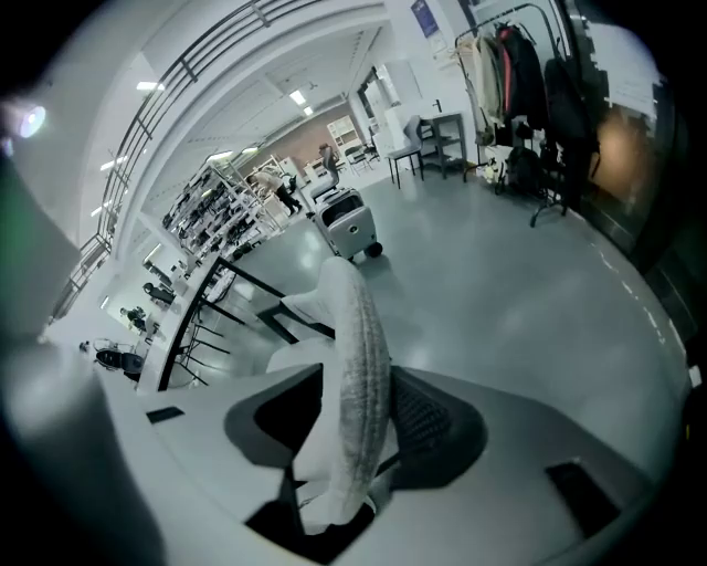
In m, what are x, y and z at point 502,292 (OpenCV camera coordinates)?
(0.813, 0.040, 0.739)

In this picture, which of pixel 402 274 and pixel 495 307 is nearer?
pixel 495 307

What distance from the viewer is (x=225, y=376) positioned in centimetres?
119.2

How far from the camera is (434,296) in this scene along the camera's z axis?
912mm

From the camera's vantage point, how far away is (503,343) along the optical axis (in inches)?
23.81

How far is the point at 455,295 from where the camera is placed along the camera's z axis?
85.8cm

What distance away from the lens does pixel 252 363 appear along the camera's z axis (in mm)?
1165

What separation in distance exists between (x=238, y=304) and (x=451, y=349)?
2.251 m

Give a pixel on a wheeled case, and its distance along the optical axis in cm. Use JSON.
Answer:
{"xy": [348, 227], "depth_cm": 92.4}

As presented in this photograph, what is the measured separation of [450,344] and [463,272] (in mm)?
465

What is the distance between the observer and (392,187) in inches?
80.90

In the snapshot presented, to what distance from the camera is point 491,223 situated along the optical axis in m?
1.028

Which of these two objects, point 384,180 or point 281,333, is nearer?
point 281,333

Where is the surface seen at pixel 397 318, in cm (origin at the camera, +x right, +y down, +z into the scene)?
(24.3, 19.6, 93.0)

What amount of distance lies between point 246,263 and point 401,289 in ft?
9.000

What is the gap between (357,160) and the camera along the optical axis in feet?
13.658

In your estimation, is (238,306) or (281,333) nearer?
(281,333)

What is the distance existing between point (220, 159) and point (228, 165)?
1.827m
